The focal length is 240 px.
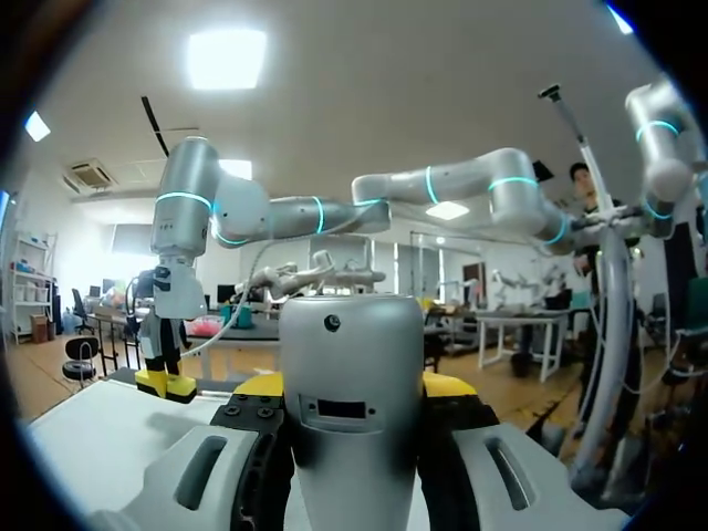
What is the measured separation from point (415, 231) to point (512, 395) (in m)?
3.817

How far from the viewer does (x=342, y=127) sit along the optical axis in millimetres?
2044

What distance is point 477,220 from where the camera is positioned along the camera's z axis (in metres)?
4.359

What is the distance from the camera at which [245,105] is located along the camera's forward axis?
1544 millimetres

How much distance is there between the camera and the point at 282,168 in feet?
9.097

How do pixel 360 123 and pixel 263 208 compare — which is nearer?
pixel 263 208

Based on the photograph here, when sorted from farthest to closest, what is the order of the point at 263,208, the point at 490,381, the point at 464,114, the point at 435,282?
the point at 435,282 → the point at 490,381 → the point at 464,114 → the point at 263,208

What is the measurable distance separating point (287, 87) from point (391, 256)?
168.61 inches

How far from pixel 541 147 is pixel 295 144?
9.361ft

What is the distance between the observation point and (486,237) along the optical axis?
4912 millimetres

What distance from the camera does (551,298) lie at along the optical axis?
2476 mm

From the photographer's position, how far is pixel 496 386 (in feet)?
6.687

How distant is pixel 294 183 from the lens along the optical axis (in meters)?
3.173

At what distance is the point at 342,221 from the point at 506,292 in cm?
335.6

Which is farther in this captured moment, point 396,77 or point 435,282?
point 435,282

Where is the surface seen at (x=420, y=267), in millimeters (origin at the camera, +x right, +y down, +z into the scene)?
(1294, -136, 4841)

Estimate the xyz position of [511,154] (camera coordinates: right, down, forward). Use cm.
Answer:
(32.9, -25.9, 38.1)

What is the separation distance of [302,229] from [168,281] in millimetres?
315

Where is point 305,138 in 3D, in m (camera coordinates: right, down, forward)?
(-0.581, -1.459, 2.191)

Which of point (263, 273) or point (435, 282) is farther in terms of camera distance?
point (435, 282)

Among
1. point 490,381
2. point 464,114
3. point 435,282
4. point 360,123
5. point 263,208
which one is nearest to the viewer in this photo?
point 263,208

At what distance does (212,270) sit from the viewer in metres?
4.069

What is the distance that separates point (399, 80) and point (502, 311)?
3185 mm
